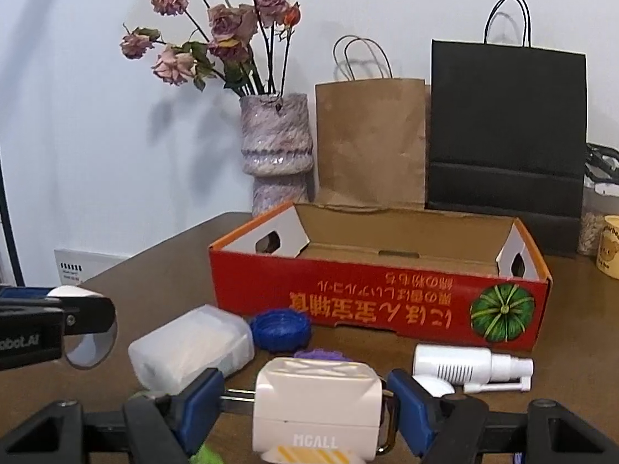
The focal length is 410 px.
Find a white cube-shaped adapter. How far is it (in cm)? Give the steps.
Location: (318, 410)
Edge pixels: (253, 409), (382, 417)
Size in the image = sqrt((382 - 253)**2 + (417 - 409)**2) = 129 px
Real size ~ 4.0 cm
Distance from the camera = focal length * real size / size in the image = 410 * 4.0 / 129 = 12.7 cm
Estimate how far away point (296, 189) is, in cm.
75.0
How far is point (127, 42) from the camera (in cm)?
65.2
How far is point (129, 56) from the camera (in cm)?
69.1
